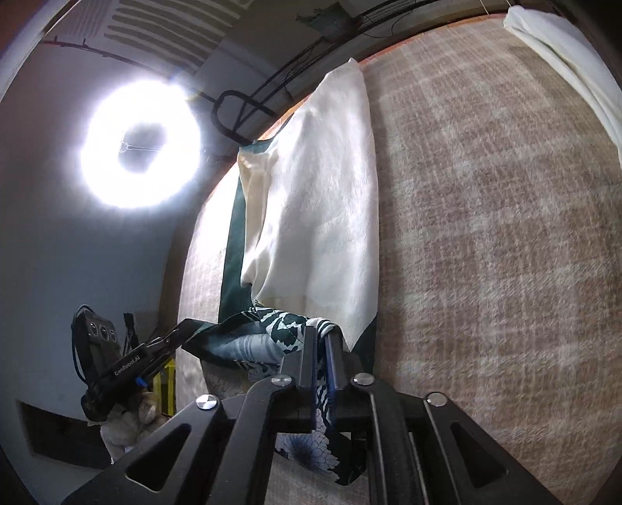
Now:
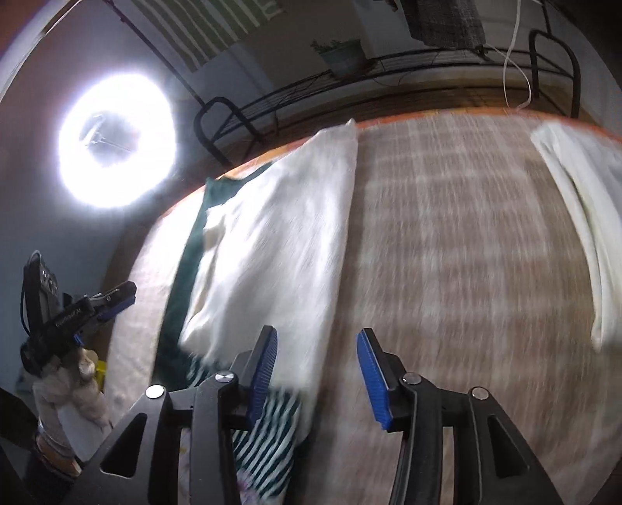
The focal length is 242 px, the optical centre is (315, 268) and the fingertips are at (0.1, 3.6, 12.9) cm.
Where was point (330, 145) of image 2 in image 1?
[339, 81]
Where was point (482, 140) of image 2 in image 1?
[466, 42]
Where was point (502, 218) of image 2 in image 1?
[500, 87]
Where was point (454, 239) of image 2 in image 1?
[464, 111]
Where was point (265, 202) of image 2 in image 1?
[297, 141]
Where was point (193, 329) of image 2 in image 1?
[251, 262]
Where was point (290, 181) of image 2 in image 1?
[314, 117]
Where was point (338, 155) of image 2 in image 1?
[348, 86]
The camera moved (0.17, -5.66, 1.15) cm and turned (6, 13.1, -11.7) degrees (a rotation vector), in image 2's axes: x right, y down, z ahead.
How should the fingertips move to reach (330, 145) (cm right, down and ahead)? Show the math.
In image 1: (339, 81)
Lens distortion: too large to triangulate
Depth by eye ≈ 23.3 cm
Right of the camera ≈ 1.6 cm
Down from the camera ≈ -13.1 cm
From the fingertips = (right, down, depth) − fingertips = (1.6, -13.1, 23.3) − (0.1, 3.6, 12.9) = (1.5, -16.7, 10.4) cm
Between the fingers? no
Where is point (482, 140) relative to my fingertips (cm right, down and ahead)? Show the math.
In image 1: (466, 42)
Lens distortion: too large to triangulate
Depth by eye ≈ 15.9 cm
Right of the camera ≈ 15.5 cm
Down from the camera ≈ -11.9 cm
From the fingertips = (right, down, depth) − fingertips = (15.5, -11.9, 15.9) − (0.1, 3.6, 12.9) = (15.4, -15.5, 3.0) cm
Between the fingers? no
